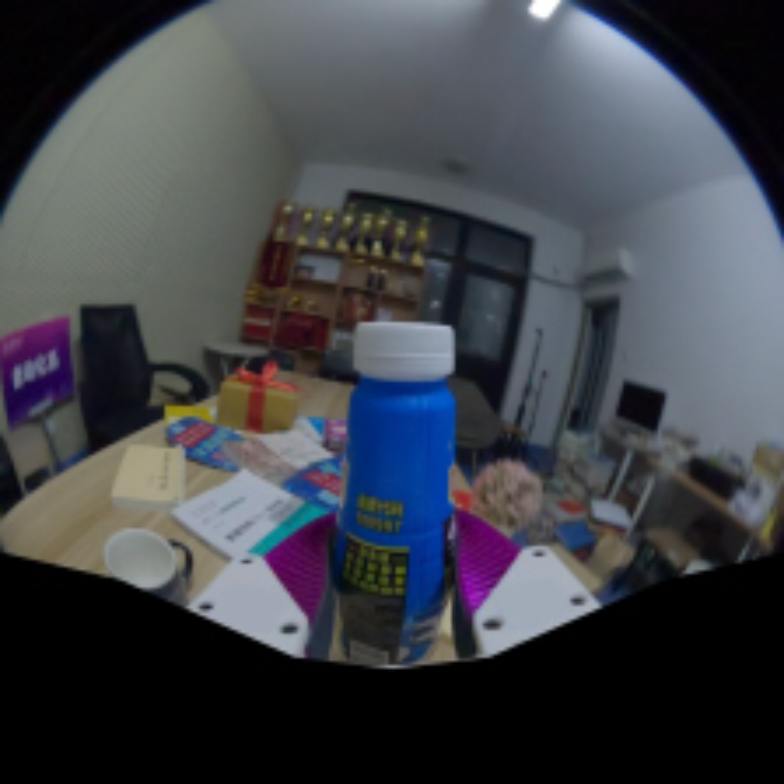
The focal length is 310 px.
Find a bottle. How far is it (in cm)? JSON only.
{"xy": [397, 491], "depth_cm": 8.6}
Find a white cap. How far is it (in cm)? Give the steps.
Pixel: (404, 351)
Opposite edges: (355, 351), (453, 351)
Size in pixels = 453 − 355 = 98 px
True size ≈ 2.9 cm
Depth = focal length × true size / size in pixels = 310 × 2.9 / 98 = 9.2 cm
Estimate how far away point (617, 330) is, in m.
2.498
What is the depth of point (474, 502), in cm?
46.1
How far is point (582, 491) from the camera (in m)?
1.785
